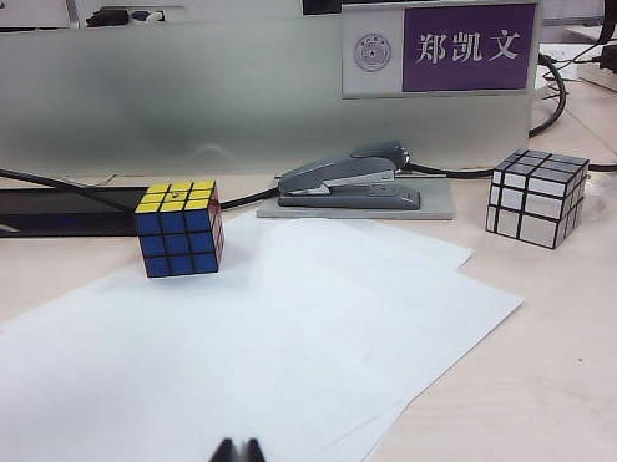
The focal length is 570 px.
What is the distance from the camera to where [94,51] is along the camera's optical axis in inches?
23.37

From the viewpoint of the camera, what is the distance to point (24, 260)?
1.590 ft

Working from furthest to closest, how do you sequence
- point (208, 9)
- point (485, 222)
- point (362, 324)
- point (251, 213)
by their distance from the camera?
point (208, 9)
point (251, 213)
point (485, 222)
point (362, 324)

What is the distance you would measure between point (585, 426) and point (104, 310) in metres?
0.32

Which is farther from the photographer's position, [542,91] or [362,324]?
[542,91]

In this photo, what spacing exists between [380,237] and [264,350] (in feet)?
0.55

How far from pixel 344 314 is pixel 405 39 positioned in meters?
0.30

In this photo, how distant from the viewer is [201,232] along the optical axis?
432 millimetres

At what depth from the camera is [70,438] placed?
306mm

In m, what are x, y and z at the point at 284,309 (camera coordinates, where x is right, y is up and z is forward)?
(-0.017, -0.056, 0.400)

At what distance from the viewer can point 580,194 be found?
46.6cm

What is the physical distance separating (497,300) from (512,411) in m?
0.10

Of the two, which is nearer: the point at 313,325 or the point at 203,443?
the point at 203,443

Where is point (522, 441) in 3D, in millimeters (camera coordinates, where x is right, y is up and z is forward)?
(107, -106, 290)

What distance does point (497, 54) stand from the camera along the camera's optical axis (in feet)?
1.80

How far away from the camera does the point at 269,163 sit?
633mm

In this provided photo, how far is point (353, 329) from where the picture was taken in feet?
1.24

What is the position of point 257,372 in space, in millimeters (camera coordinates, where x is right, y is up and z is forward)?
(-31, -86, 344)

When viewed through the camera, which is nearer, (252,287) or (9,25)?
(252,287)

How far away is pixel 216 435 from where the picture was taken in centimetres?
30.3

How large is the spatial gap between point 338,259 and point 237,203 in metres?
0.15

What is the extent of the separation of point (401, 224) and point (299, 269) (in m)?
0.11

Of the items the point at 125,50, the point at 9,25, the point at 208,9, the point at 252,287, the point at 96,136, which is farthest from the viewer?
the point at 9,25
